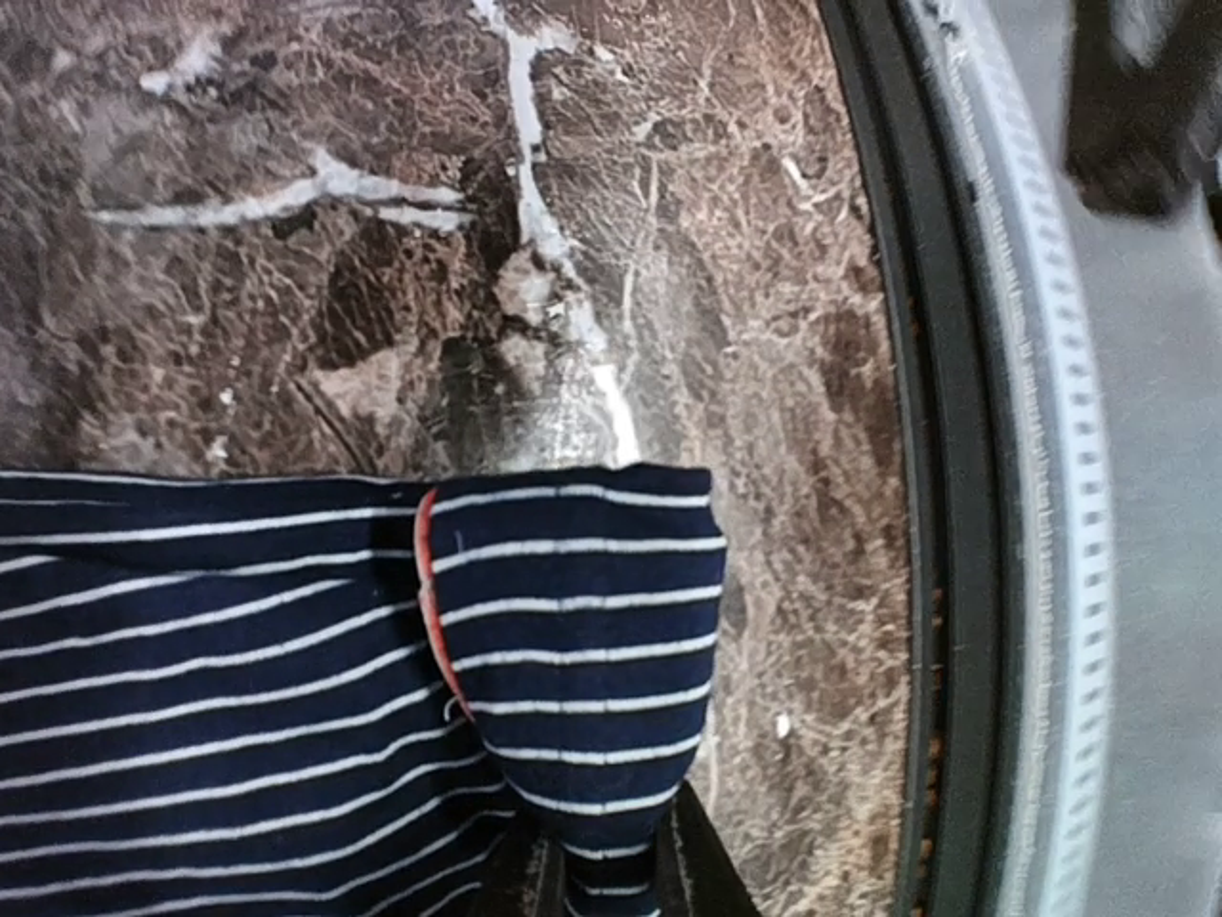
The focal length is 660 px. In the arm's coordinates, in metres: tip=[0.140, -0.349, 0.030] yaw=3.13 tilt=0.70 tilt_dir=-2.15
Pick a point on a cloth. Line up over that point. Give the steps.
Cloth: pixel (239, 734)
Spot straight below the gripper: (568, 775)
Error right in the image ≈ -0.056 m
Error up in the image ≈ 0.011 m
Image right, in the arm's axes = (cos(yaw), sin(yaw)) = (cos(3.13), sin(3.13)) = (-1.000, 0.012)
Image up, in the arm's axes = (-sin(yaw), cos(yaw)) = (-0.012, -1.000)
Move = error right × image right + error up × image up = -0.056 × (-1.000, 0.012) + 0.011 × (-0.012, -1.000) = (0.056, -0.012) m
New position = tip + move = (0.140, -0.349) + (0.056, -0.012) = (0.196, -0.361) m
Distance to move = √(0.056² + (-0.012)²) = 0.057 m
Lined up already (within 0.02 m)? 0.057 ≥ 0.02, so no
